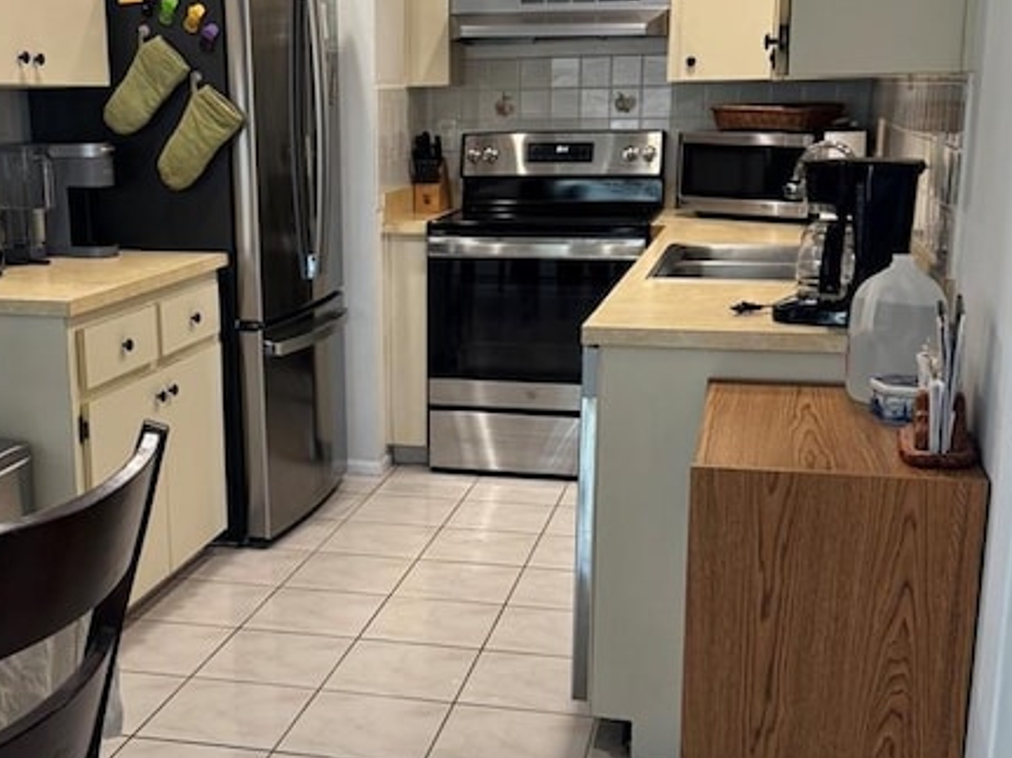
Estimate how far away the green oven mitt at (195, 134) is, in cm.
391.2
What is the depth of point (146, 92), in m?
3.93
